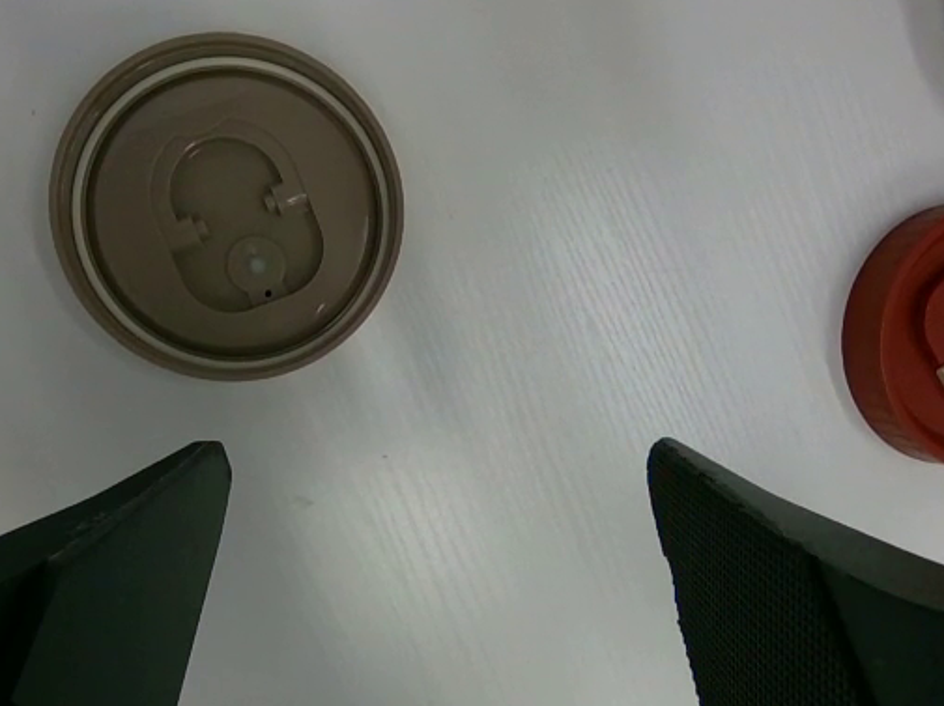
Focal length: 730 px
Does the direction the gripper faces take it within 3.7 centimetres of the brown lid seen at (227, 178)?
no
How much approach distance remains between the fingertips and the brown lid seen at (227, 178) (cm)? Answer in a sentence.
It's 12.8 centimetres.
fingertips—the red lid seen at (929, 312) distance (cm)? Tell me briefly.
Estimated at 25.4 centimetres.
